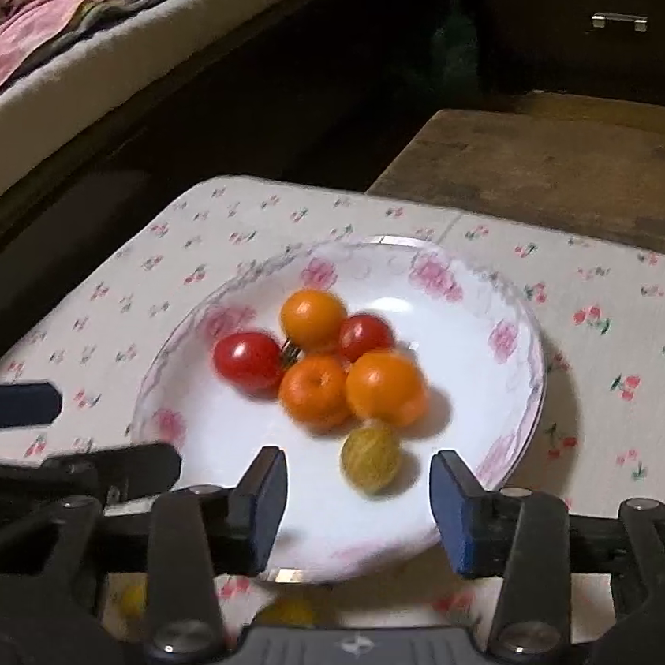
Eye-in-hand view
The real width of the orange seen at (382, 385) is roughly 3.5 cm.
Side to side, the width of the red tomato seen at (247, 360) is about 3.4 cm.
